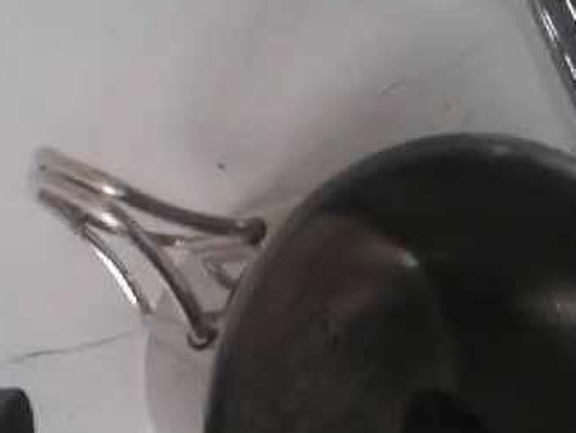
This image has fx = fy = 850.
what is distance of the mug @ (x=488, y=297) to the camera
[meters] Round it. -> Roughly 0.18 m
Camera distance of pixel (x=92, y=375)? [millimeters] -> Roughly 177 mm
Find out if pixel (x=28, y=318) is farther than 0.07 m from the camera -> Yep
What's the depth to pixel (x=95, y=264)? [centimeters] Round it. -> Roughly 18 cm
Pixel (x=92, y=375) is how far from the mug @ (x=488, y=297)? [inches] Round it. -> Roughly 3 in
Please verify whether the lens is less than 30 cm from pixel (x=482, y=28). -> Yep
